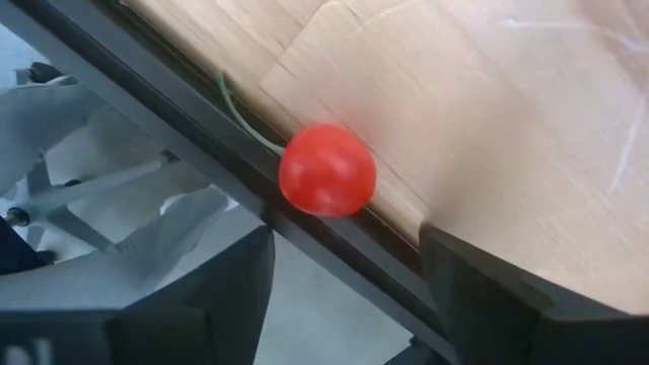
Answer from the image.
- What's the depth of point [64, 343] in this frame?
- about 0.036 m
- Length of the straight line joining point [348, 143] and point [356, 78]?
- about 0.019 m
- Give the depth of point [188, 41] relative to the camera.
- about 0.090 m
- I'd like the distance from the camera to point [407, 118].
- about 0.095 m
